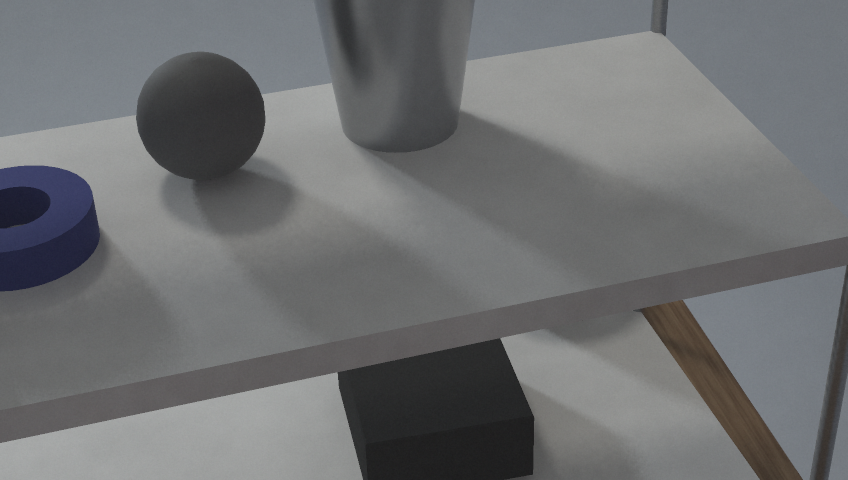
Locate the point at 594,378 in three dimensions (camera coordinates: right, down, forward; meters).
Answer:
(0.097, 0.079, 0.797)

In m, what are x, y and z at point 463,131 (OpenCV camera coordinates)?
(0.019, -0.051, 0.663)

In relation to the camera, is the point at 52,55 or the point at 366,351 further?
the point at 52,55

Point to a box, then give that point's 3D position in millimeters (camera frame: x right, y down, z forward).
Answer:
(440, 416), at (8, 90, 713)

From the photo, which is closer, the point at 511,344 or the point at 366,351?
the point at 366,351

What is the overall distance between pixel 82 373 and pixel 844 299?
31.7 cm

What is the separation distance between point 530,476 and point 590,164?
0.613 ft

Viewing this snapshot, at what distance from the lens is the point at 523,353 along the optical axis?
0.818 meters

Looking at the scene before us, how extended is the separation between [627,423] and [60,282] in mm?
334

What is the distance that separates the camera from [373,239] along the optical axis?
0.591 meters

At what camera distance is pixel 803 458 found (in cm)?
169.5

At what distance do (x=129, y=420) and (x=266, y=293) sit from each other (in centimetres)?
25.3

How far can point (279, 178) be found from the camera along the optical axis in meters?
0.633

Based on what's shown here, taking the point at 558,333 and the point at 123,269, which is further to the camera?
the point at 558,333

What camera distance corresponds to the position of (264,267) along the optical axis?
0.576 m

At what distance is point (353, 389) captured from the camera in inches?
28.83

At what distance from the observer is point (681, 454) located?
0.744 meters

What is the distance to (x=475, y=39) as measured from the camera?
104.40 inches
